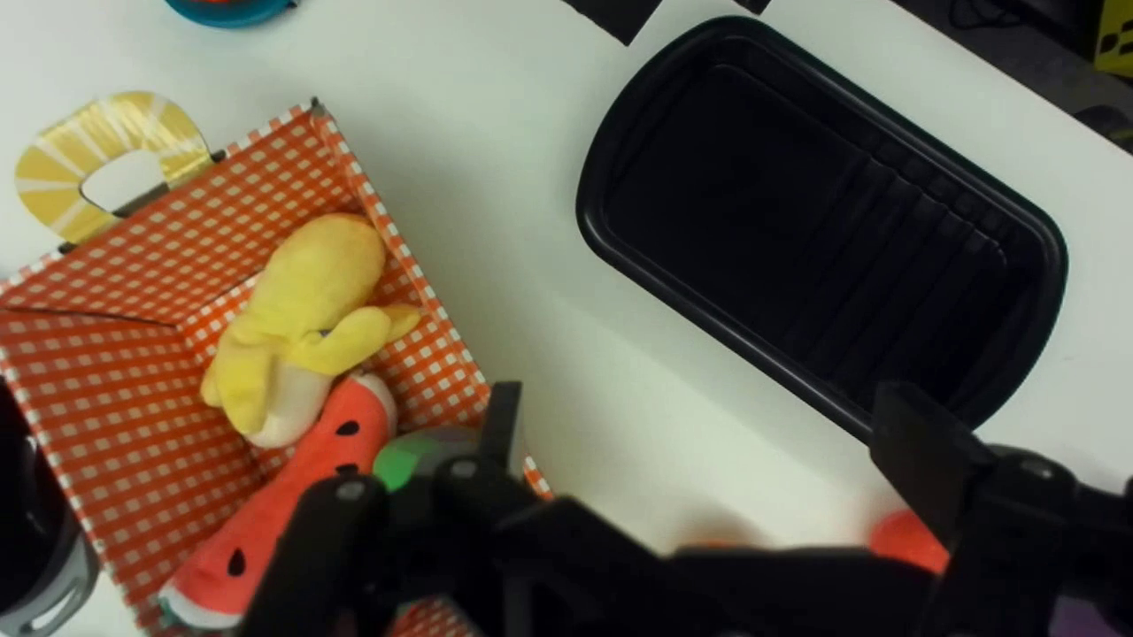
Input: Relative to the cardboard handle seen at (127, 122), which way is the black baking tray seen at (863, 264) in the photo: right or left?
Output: Right
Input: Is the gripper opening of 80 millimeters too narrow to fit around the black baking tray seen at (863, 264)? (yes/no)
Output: Yes
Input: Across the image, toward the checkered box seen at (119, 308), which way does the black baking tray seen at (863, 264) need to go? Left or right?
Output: Left
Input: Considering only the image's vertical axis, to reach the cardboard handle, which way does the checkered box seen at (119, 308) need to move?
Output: Up
